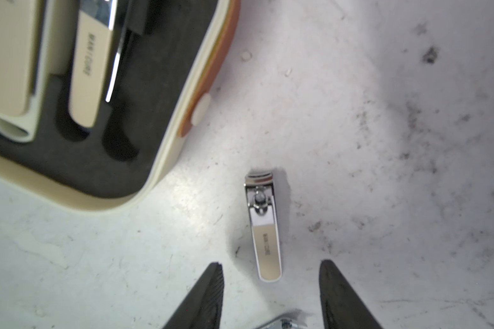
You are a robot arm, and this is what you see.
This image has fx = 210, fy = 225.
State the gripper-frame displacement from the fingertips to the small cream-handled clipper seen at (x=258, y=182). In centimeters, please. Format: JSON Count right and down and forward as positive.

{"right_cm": -0.5, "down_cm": -3.5, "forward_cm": 1.7}

